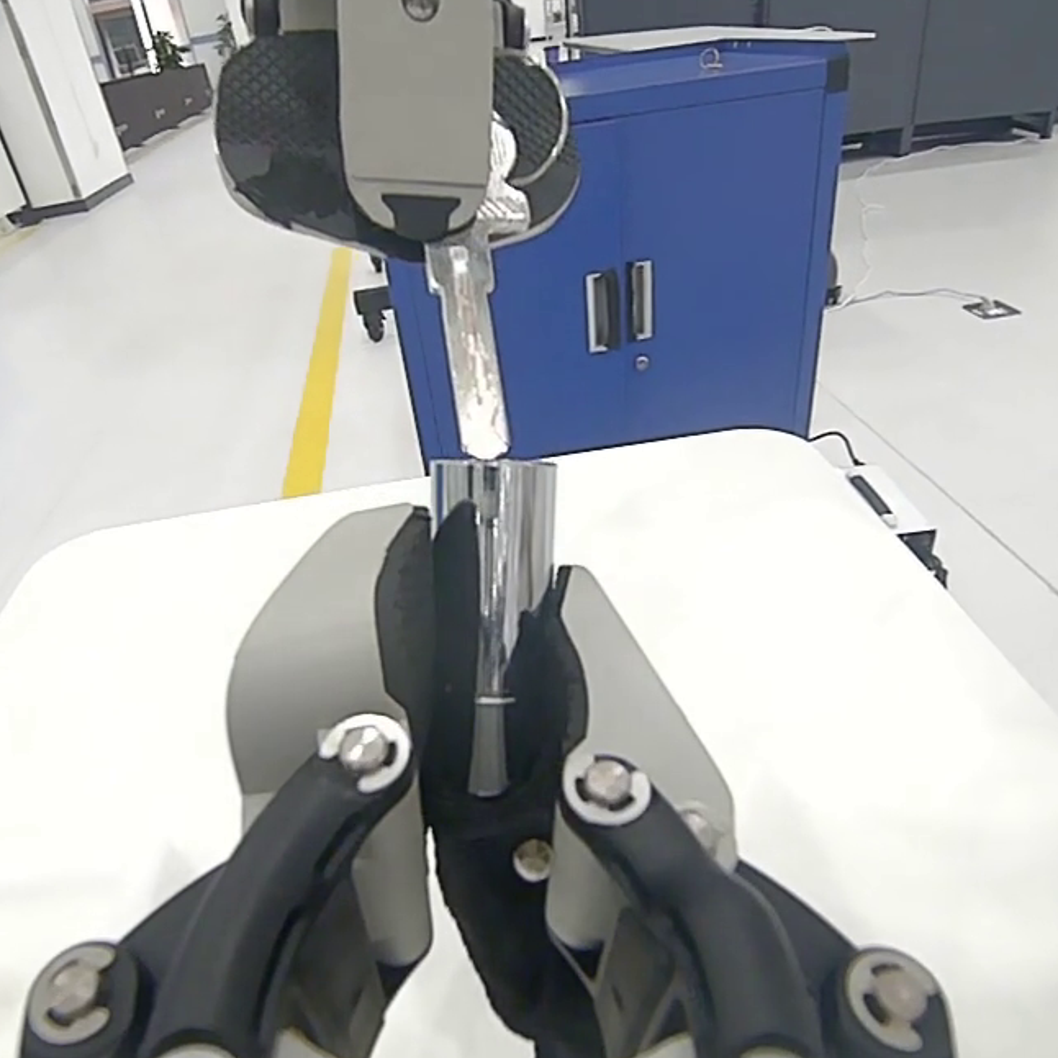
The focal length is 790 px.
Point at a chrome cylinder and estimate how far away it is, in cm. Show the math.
Location: (506, 493)
Edge pixels: (494, 461), (494, 795)
Size in the image = 795 - 461 = 334 px
Actual size ≈ 4.9 cm
Depth = focal length × actual size / size in the image = 790 × 4.9 / 334 = 11.6 cm
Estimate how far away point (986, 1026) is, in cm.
25.9
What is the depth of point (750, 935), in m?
0.073
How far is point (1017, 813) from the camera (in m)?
0.323
